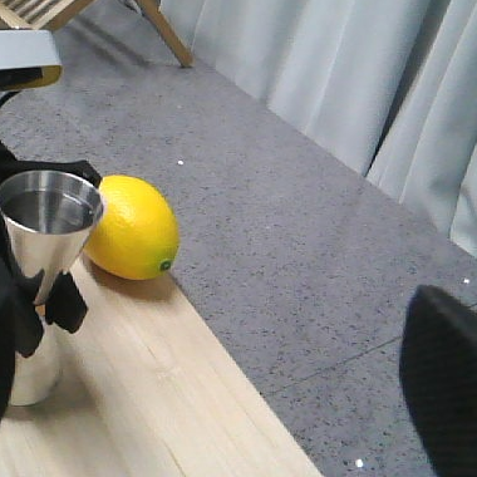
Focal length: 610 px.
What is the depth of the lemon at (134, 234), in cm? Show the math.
Actual span ≈ 6.7 cm
Edges: (124, 276), (147, 182)
Span in the image = sqrt((147 - 124)^2 + (276 - 182)^2) = 97 px
Depth = focal length * actual span / span in the image = 610 * 6.7 / 97 = 42.1 cm
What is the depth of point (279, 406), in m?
0.397
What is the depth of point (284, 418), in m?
0.389
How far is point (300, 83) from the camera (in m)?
0.815
